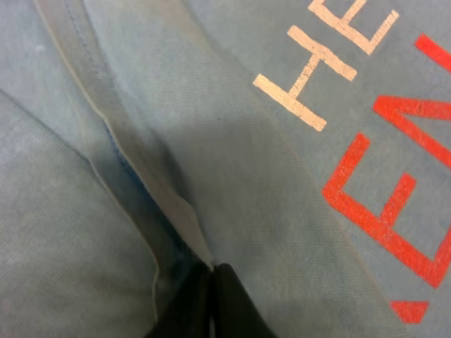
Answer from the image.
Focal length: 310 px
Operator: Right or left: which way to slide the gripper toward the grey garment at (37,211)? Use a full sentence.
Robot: To bring the tool in line with the grey garment at (37,211), nudge it left.
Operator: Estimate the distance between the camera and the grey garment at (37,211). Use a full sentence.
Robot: The grey garment at (37,211) appears at a camera distance of 10.5 cm.
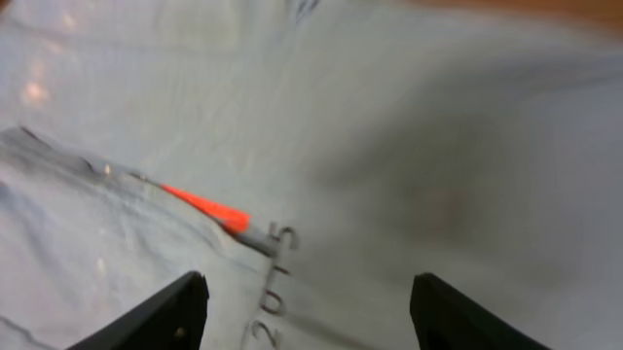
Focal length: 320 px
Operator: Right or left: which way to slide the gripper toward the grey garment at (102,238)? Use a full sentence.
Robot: To bring the tool in line with the grey garment at (102,238), nudge it left.
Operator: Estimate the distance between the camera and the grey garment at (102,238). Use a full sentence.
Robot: The grey garment at (102,238) appears at a camera distance of 18.6 cm.
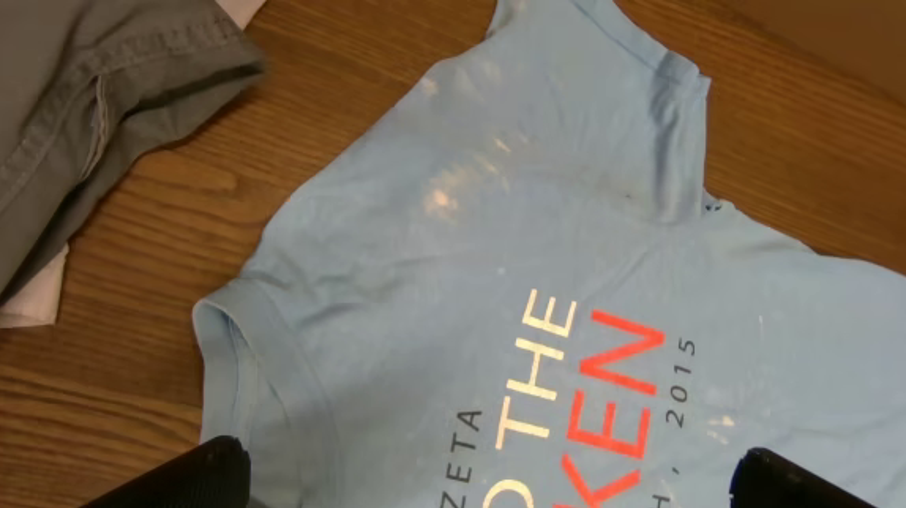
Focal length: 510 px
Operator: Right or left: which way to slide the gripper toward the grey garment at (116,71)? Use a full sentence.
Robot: To bring the tool in line with the grey garment at (116,71), nudge it left.
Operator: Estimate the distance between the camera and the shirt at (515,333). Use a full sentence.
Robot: The shirt at (515,333) appears at a camera distance of 31.2 cm.
